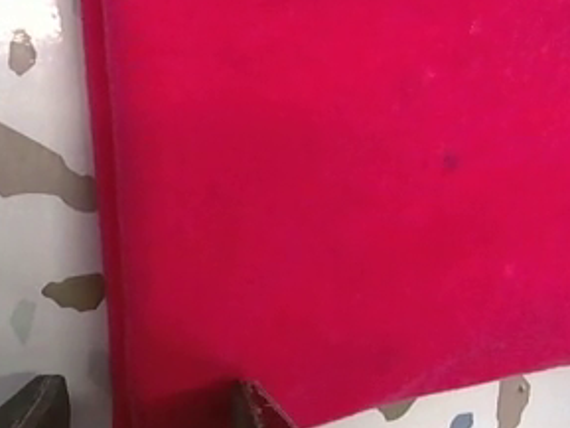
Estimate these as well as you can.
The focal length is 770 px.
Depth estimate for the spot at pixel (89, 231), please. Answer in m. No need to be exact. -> 0.15 m
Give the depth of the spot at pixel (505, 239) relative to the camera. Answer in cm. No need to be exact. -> 18 cm
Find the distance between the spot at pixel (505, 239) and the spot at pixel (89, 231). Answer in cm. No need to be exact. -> 9 cm
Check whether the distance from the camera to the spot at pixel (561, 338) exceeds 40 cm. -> no
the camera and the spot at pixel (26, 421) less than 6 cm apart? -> no
